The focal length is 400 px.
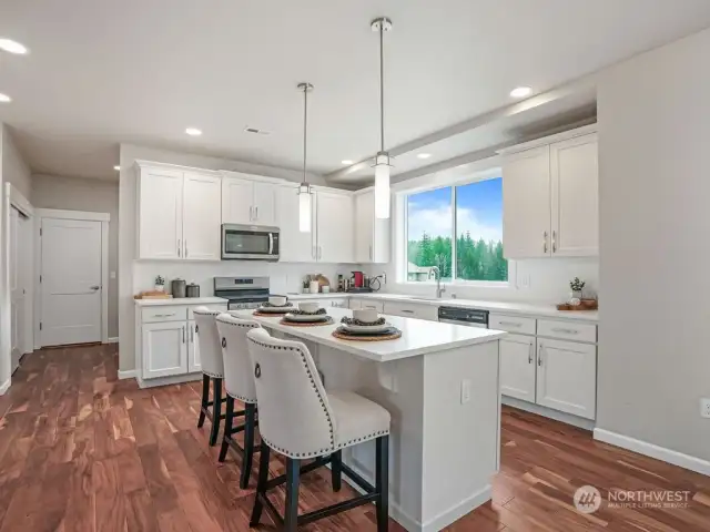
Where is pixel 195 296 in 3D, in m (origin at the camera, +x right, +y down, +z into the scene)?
(-1.86, 0.36, 4.73)

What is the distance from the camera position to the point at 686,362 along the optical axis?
2.45 metres

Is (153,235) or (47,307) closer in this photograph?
(153,235)

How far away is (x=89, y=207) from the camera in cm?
658

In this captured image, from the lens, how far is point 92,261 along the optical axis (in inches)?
260

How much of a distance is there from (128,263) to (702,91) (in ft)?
17.1

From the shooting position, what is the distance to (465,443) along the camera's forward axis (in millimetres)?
2006

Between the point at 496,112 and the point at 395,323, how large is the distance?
7.32 ft

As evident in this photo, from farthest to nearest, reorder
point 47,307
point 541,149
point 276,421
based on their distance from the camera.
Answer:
point 47,307
point 541,149
point 276,421

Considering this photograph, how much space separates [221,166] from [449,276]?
322 cm

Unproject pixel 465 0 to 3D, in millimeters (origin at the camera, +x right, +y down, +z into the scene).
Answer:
(577, -1388, 2113)

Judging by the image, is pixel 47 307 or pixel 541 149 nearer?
pixel 541 149

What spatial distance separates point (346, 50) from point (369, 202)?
312cm

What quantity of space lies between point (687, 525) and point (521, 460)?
2.75 feet

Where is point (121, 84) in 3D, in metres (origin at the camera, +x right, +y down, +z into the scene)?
(-1.77, -1.37, 3.06)

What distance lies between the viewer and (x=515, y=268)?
414cm

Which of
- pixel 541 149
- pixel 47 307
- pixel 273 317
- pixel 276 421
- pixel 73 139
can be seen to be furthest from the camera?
pixel 47 307

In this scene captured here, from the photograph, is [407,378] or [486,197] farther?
[486,197]

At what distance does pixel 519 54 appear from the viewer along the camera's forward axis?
8.64 feet

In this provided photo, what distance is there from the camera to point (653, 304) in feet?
8.47

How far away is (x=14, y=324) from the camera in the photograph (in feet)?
16.1

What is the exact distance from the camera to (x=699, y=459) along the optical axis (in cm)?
240

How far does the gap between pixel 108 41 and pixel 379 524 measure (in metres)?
3.09
